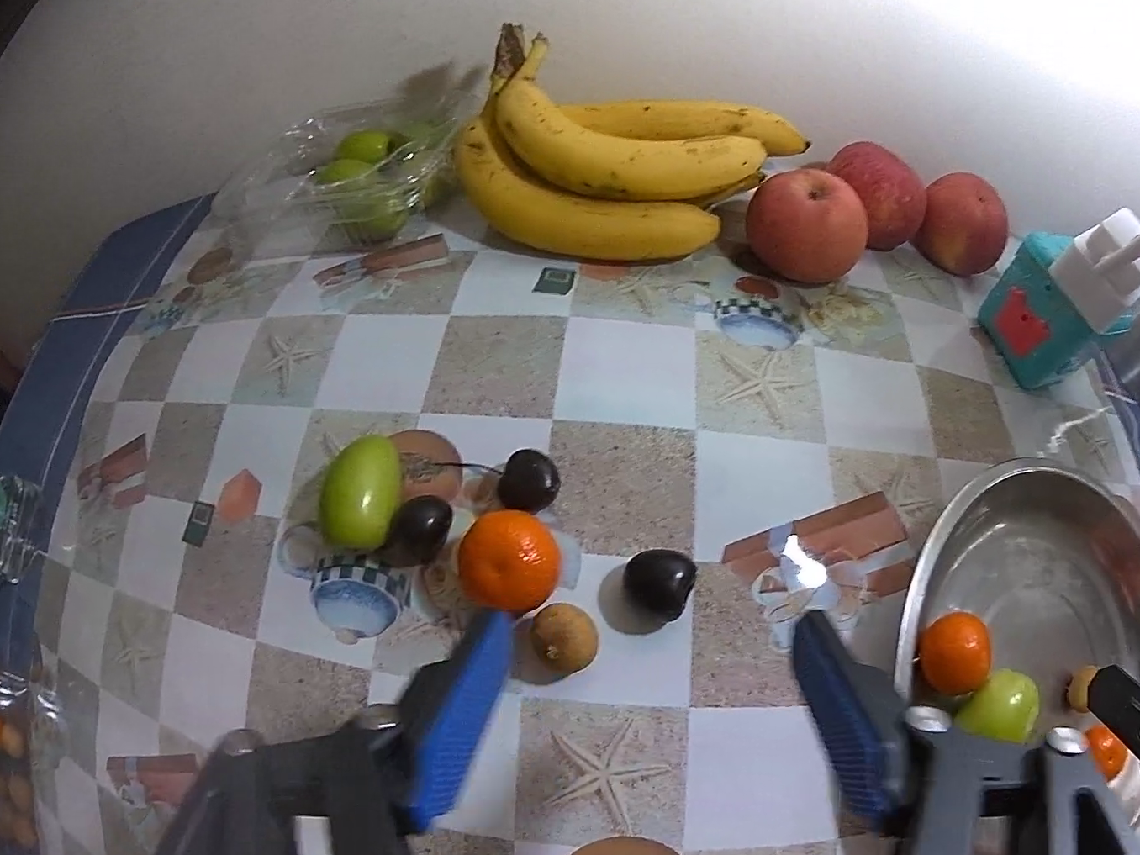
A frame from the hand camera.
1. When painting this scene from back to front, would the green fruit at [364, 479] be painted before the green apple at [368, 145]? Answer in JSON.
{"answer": "no"}
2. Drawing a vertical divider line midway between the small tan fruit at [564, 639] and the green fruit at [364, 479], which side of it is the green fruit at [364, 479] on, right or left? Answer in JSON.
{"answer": "left"}
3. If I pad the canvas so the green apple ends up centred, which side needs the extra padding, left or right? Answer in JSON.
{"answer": "left"}
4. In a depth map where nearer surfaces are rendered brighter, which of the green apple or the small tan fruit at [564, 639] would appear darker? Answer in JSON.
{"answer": "the green apple"}
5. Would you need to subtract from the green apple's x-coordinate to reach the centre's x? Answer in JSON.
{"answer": "no"}
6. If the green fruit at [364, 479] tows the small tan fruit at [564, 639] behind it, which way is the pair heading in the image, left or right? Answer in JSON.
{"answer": "left"}
